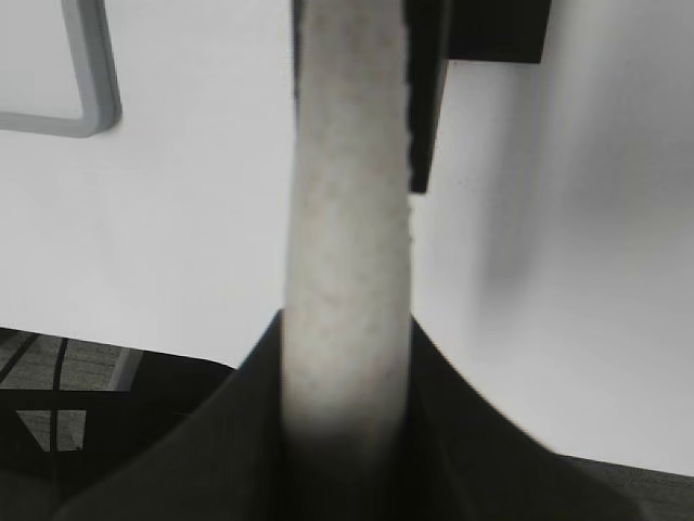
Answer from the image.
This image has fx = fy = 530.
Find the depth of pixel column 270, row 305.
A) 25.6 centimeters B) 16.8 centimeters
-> A)
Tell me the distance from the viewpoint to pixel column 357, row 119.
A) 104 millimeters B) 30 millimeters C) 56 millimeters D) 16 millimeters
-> C)
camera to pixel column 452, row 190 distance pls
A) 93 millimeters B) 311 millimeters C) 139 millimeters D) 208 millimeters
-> D)
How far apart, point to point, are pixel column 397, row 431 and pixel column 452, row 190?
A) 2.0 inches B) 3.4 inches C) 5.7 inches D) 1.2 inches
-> C)
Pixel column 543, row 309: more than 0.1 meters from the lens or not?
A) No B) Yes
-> B)
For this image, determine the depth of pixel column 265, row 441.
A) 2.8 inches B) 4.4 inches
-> A)
